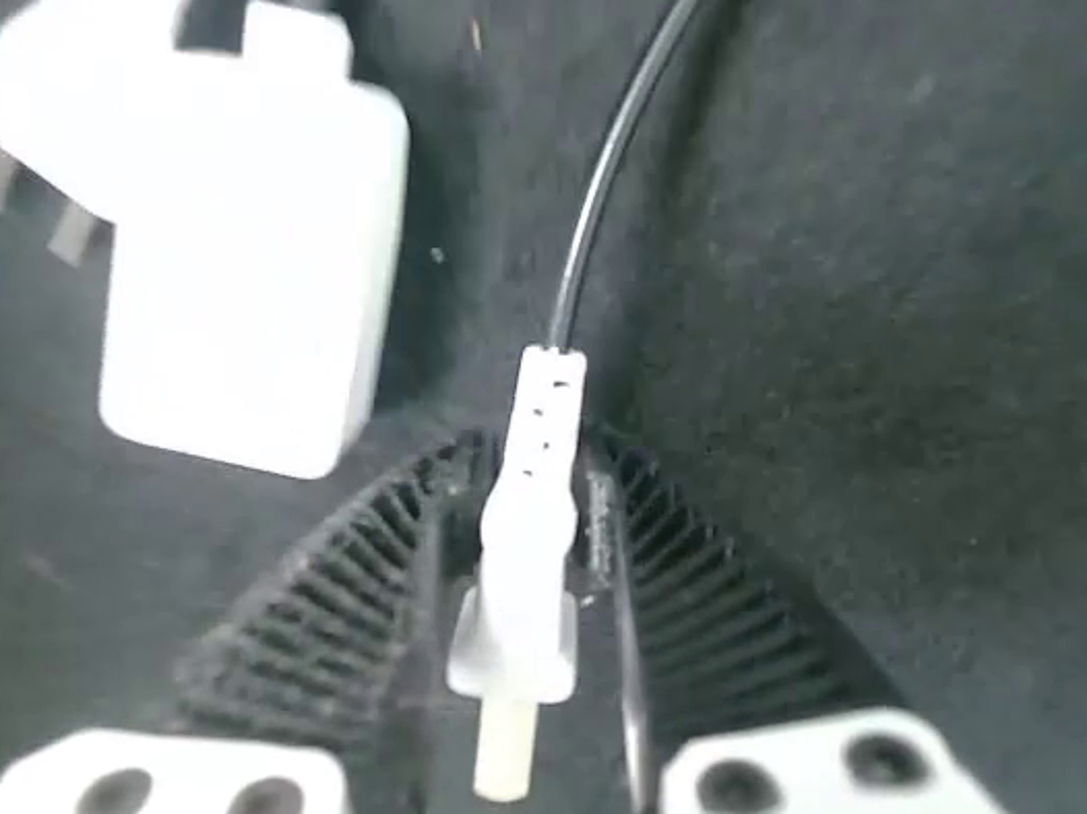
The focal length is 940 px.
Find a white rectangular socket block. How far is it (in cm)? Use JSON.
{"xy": [265, 176], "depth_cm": 10.5}
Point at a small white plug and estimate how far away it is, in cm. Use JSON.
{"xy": [517, 637], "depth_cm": 11.8}
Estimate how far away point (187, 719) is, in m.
0.080
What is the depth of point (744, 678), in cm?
8.7
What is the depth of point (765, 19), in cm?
11.8
